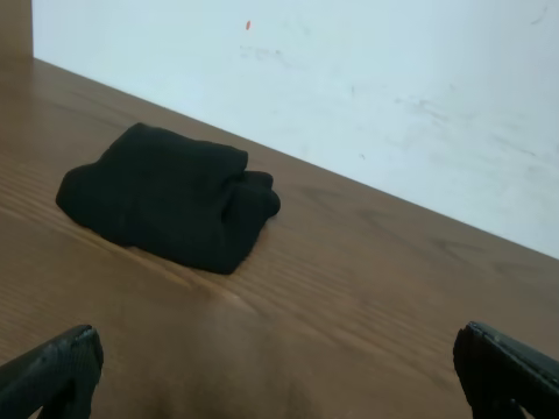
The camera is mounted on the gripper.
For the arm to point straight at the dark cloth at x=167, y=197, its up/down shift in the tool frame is 68 mm down.
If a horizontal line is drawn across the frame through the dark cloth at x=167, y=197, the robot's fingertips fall below it.
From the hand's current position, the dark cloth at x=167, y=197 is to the left.
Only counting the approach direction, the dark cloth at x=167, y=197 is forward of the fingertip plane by 243 mm.
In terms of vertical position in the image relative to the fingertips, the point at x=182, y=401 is further down.
